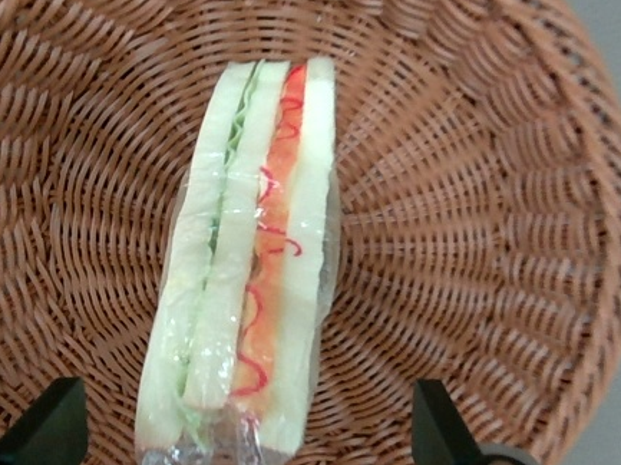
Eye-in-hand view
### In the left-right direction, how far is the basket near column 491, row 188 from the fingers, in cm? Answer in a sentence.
Measured sideways from the fingers, the position of the basket near column 491, row 188 is 10.2 cm to the right.

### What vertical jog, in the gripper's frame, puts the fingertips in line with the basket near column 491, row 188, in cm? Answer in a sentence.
The gripper's vertical error to the basket near column 491, row 188, expressed in its own frame, is 4.7 cm up.

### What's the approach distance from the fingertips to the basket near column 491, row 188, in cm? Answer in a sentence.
The forward distance from the fingertips along the gripper's axis to the basket near column 491, row 188 is 9.7 cm.

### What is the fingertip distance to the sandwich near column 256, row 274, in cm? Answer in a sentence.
The Euclidean distance from the gripper fingertips to the sandwich near column 256, row 274 is 3.3 cm.

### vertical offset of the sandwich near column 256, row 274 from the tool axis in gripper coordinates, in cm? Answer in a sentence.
The TCP, moving up or down in the end effector's frame to center on the sandwich near column 256, row 274, needs to go 3.2 cm up.

